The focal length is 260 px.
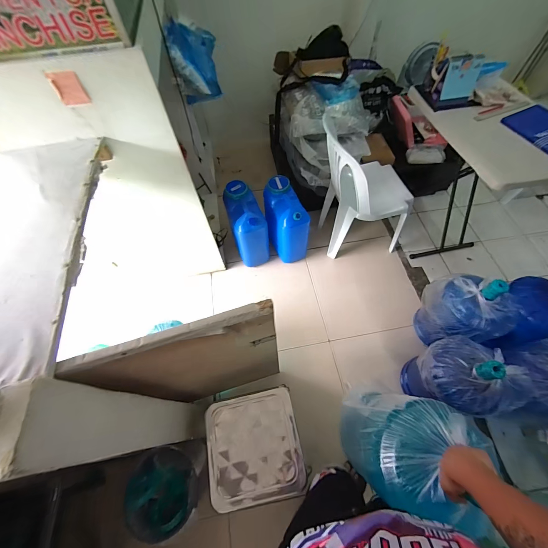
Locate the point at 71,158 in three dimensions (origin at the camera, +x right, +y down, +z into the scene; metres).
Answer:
(-0.584, -0.335, 0.751)

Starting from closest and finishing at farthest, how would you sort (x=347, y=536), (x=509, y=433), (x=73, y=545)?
(x=347, y=536)
(x=73, y=545)
(x=509, y=433)

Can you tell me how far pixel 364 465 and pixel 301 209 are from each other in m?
0.994

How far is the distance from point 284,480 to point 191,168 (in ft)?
4.993

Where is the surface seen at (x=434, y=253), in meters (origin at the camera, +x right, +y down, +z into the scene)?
(0.940, -0.120, 1.517)

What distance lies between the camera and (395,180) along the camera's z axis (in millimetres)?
1317

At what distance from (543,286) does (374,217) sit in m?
0.675

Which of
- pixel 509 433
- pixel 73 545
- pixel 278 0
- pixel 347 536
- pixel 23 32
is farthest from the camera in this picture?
pixel 278 0

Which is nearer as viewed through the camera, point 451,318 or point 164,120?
point 164,120

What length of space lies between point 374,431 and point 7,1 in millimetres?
1231

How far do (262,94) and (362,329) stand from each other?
5.111ft

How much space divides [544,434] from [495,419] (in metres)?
0.200

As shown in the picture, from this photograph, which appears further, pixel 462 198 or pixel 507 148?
pixel 462 198

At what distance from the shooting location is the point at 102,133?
0.776 meters

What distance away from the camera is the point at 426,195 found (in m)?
1.748

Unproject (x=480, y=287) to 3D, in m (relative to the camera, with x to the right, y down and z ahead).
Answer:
(0.791, 0.053, 0.994)

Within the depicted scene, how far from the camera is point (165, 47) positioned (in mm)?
922

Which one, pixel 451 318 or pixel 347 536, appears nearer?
pixel 347 536

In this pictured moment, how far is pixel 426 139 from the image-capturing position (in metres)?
1.604

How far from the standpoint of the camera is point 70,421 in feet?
1.406

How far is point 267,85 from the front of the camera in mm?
1602

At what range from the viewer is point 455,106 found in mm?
1124

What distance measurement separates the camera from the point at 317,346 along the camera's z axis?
1323 mm
